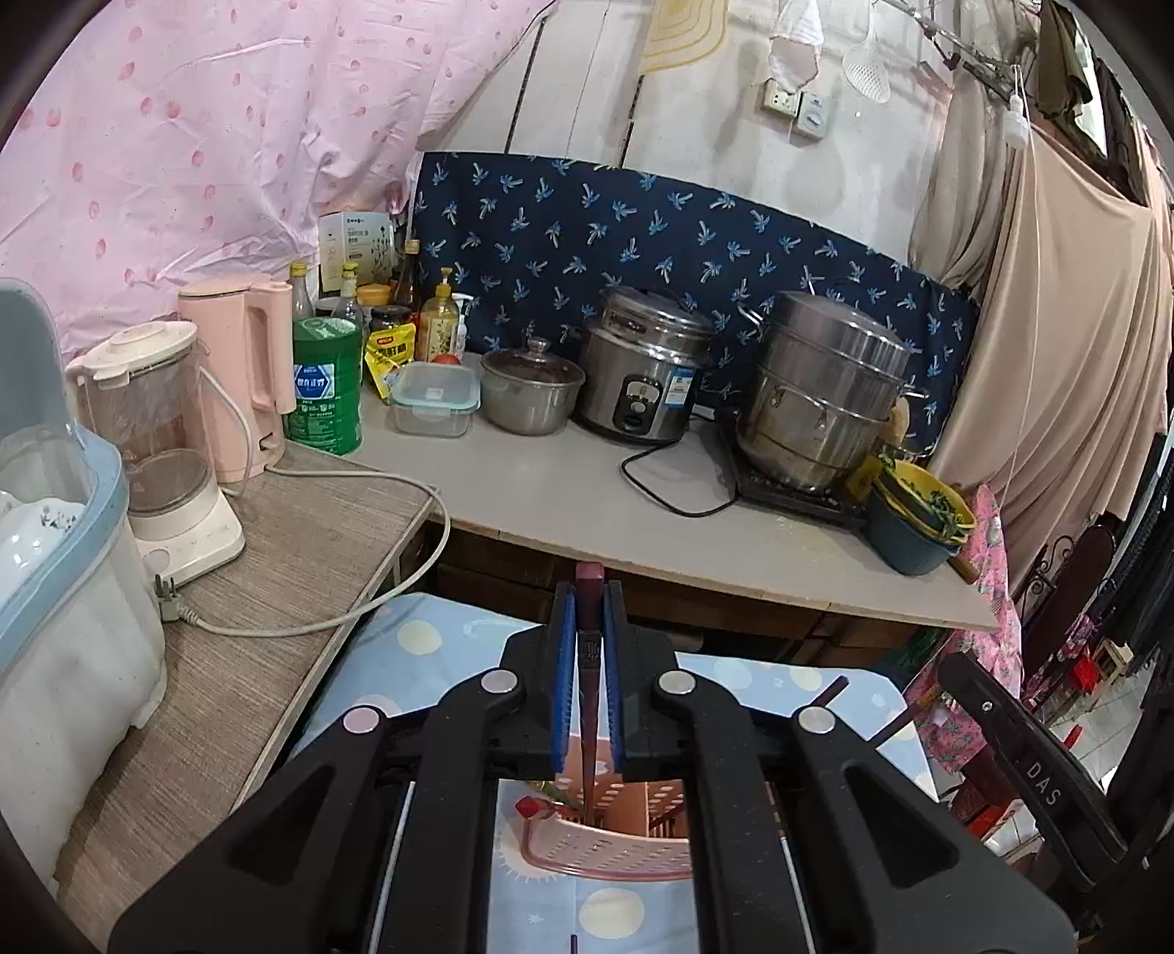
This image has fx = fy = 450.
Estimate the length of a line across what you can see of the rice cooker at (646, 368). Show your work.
Actual size ≈ 22.0 cm
Endpoints: (582, 352), (699, 383)
Apparent size = sqrt((699 - 582)^2 + (383 - 352)^2) = 121 px
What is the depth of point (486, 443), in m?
0.729
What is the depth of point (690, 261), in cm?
89.7
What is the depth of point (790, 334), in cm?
66.4
